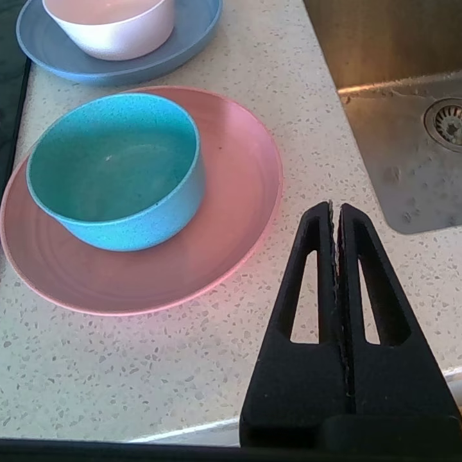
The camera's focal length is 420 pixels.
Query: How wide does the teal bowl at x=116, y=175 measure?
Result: about 11.6 centimetres
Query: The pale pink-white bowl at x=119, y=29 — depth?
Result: about 36.8 centimetres
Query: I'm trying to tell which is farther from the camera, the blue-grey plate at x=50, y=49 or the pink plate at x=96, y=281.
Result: the blue-grey plate
